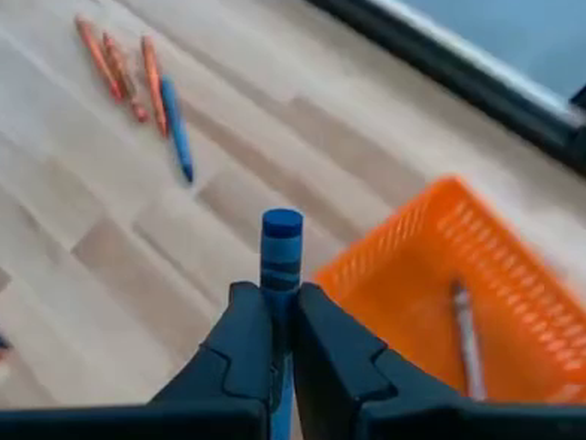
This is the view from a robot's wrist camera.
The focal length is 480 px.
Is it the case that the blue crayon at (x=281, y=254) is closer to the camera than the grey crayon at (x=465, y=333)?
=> yes
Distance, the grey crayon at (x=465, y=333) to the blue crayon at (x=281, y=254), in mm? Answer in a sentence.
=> Measured point to point, the grey crayon at (x=465, y=333) and the blue crayon at (x=281, y=254) are 255 mm apart.
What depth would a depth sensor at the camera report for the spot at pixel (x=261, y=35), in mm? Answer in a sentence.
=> From the lens, the spot at pixel (x=261, y=35) is about 394 mm away.
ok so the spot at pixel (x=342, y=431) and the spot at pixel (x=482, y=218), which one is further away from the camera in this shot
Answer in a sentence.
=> Comparing how far the spot at pixel (x=342, y=431) and the spot at pixel (x=482, y=218) are from the camera, the farther is the spot at pixel (x=482, y=218).
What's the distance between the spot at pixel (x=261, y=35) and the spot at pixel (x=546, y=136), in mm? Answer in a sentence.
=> The estimated distance from the spot at pixel (x=546, y=136) to the spot at pixel (x=261, y=35) is 225 mm.
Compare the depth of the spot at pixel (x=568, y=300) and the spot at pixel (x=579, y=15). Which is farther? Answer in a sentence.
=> Comparing the spot at pixel (x=579, y=15) and the spot at pixel (x=568, y=300), the more distant object is the spot at pixel (x=579, y=15).
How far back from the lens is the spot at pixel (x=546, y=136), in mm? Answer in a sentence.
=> The spot at pixel (x=546, y=136) has a depth from the camera of 353 mm.
